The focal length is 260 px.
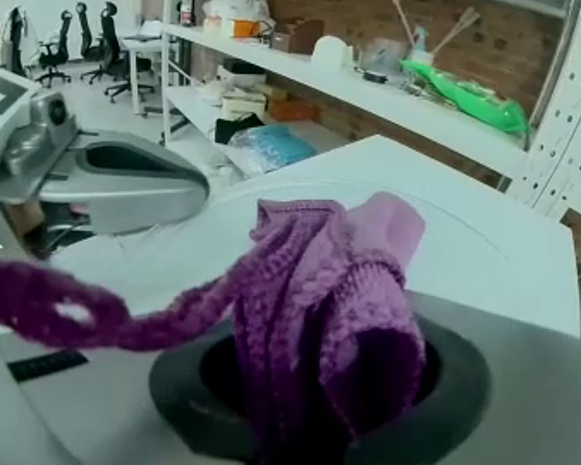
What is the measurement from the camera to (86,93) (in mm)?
2769

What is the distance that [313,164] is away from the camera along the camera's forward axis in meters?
0.274

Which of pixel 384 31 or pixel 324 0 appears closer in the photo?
pixel 384 31

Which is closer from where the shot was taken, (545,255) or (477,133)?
(545,255)

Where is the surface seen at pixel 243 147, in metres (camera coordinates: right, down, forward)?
(-0.206, -0.349, 1.052)

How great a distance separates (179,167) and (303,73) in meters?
0.541

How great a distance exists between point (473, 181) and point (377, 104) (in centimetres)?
27.9

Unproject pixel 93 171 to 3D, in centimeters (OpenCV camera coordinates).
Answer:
(-12.4, -3.0, 14.3)

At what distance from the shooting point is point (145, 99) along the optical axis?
2.673 metres

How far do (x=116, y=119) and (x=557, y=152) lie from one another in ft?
10.515

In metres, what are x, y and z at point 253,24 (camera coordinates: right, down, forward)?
(-0.190, -0.871, 0.883)

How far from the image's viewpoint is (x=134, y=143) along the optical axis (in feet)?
0.575

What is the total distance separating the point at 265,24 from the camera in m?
0.952

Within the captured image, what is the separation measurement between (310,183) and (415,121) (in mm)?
320

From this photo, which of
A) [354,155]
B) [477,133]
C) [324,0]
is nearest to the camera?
[354,155]

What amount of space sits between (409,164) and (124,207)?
301 mm

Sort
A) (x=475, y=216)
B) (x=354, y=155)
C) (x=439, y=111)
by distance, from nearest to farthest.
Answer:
(x=475, y=216)
(x=354, y=155)
(x=439, y=111)

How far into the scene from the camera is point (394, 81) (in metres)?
0.543

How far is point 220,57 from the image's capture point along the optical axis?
2006mm

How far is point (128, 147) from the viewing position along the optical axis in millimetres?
169

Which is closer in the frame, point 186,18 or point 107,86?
point 186,18

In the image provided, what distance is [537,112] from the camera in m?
0.570

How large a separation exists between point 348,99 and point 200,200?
0.466m
